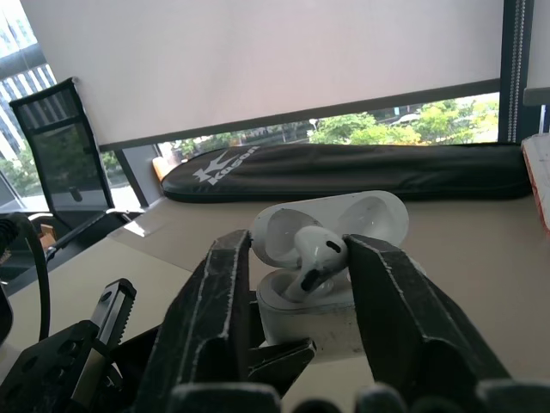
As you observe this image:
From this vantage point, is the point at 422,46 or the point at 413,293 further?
the point at 422,46

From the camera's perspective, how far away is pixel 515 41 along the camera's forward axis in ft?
1.70

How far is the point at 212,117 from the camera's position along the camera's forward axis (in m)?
1.00

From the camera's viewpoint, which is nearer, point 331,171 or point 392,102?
point 331,171

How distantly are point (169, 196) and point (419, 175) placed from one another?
0.48 metres

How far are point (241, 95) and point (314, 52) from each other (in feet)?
0.80

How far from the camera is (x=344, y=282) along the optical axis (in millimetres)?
103

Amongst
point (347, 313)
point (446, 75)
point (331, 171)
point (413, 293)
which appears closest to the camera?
point (413, 293)

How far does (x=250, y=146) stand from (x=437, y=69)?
0.41 m

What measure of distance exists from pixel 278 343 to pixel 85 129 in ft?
4.29

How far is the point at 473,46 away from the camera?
601mm

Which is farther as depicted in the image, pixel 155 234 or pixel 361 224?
pixel 155 234

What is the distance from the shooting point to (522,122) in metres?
0.57

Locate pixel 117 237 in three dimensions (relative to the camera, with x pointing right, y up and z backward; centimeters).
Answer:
(-29.4, -5.9, -60.9)

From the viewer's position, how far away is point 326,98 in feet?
2.65

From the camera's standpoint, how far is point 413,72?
0.68 m

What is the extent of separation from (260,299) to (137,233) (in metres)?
0.55

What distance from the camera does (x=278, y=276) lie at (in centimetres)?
11.0

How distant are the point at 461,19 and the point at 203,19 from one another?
608 millimetres

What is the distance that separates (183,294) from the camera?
2.69 inches

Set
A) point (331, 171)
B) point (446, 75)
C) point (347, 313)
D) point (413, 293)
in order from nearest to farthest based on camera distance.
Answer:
point (413, 293) → point (347, 313) → point (331, 171) → point (446, 75)

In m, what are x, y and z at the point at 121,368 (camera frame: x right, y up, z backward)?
(-0.065, -0.068, -0.137)

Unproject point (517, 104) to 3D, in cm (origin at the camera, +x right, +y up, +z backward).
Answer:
(40.0, 16.8, -55.4)
